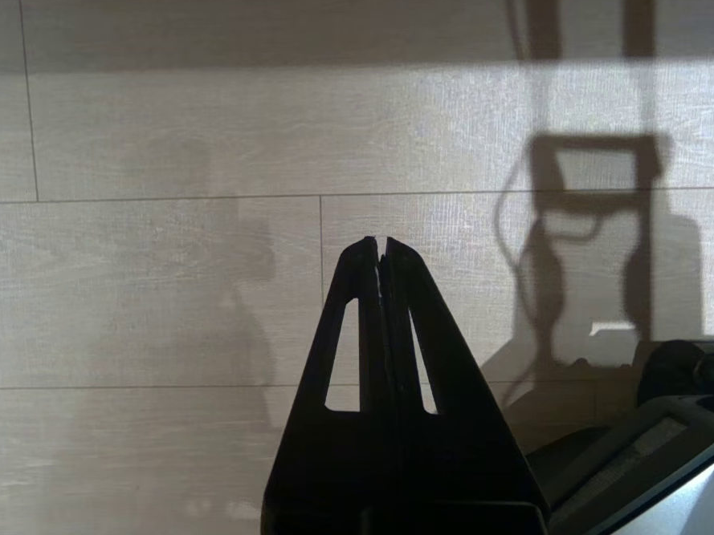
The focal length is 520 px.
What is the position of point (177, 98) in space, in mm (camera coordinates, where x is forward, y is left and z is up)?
(508, 176, 167)

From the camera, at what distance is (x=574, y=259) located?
537 millimetres

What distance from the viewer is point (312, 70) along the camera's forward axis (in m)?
0.507

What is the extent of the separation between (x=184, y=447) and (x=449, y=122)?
0.436m

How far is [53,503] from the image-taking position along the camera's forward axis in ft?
1.818

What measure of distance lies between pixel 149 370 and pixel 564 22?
1.769 ft

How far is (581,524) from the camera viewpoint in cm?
33.4

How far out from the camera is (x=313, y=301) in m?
0.535

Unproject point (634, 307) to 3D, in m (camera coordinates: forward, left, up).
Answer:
(0.545, -0.283, -0.041)

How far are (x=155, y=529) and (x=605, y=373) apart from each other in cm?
51.4

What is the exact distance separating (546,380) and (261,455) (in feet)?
1.024

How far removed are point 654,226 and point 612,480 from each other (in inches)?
11.54

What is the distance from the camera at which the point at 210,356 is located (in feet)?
1.769

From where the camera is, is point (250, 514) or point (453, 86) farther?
point (250, 514)

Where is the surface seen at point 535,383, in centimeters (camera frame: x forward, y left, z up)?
(55.3, -18.6, -12.2)

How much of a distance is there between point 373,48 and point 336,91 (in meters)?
0.054

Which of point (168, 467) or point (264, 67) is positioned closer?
point (264, 67)

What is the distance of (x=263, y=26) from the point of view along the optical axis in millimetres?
501

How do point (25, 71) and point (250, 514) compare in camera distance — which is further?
point (250, 514)

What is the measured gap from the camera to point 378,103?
0.513 metres

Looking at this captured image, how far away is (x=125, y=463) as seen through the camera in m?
0.551
